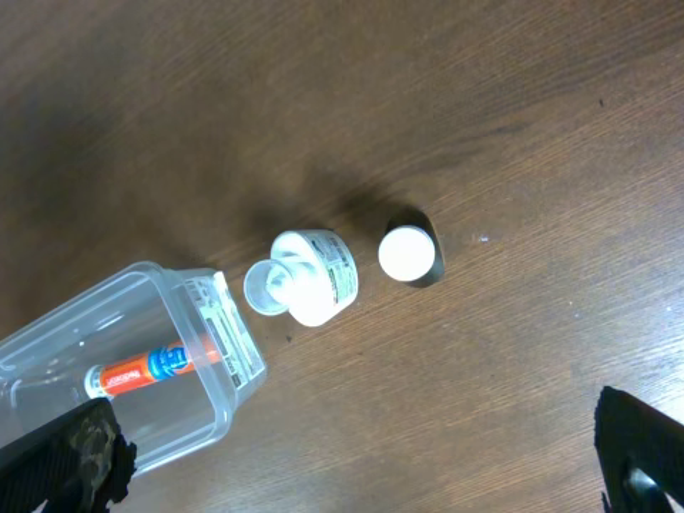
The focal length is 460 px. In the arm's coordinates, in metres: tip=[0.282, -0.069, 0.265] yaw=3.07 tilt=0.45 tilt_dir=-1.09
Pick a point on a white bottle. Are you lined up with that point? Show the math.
White bottle: at (302, 284)
Going straight down, the gripper lands at: (426, 283)
Gap right in the image ≈ -0.065 m
Gap up in the image ≈ 0.008 m
Image right, in the arm's axes = (cos(yaw), sin(yaw)) = (cos(3.07), sin(3.07)) = (-0.997, 0.072)
Image up, in the arm's axes = (-sin(yaw), cos(yaw)) = (-0.072, -0.997)
Move = gap right × image right + gap up × image up = -0.065 × (-0.997, 0.072) + 0.008 × (-0.072, -0.997) = (0.064, -0.013) m
New position = tip + move = (0.282, -0.069) + (0.064, -0.013) = (0.346, -0.082) m
Length of the move = √(0.064² + (-0.013)²) = 0.065 m
Lined up (within 0.02 m)? 0.065 ≥ 0.02, so no
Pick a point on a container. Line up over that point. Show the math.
Container: at (207, 379)
Going straight down, the gripper lands at: (426, 283)
Gap right in the image ≈ -0.137 m
Gap up in the image ≈ -0.059 m
Image right, in the arm's axes = (cos(yaw), sin(yaw)) = (cos(3.07), sin(3.07)) = (-0.997, 0.072)
Image up, in the arm's axes = (-sin(yaw), cos(yaw)) = (-0.072, -0.997)
Move = gap right × image right + gap up × image up = -0.137 × (-0.997, 0.072) + (-0.059) × (-0.072, -0.997) = (0.141, 0.049) m
New position = tip + move = (0.282, -0.069) + (0.141, 0.049) = (0.423, -0.020) m
Length of the move = √(0.141² + 0.049²) = 0.149 m
Lined up already (within 0.02 m)? 0.149 ≥ 0.02, so no
